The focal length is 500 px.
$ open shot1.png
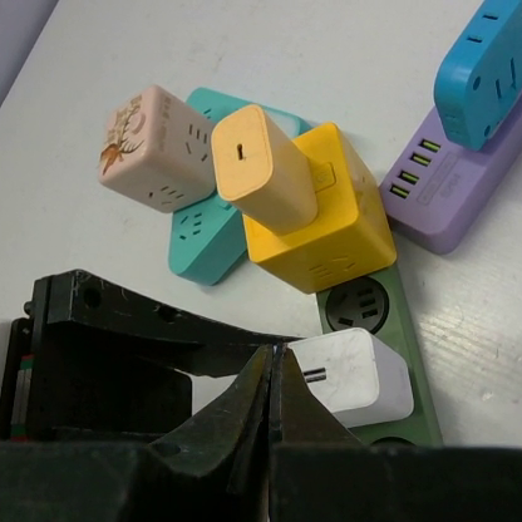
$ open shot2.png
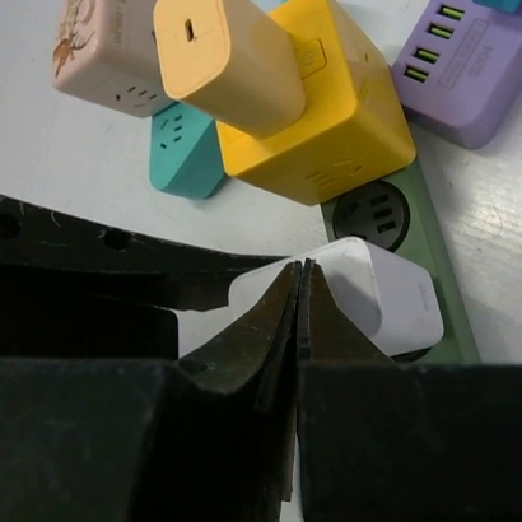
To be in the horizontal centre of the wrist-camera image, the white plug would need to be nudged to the right.
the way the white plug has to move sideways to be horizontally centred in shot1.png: left.
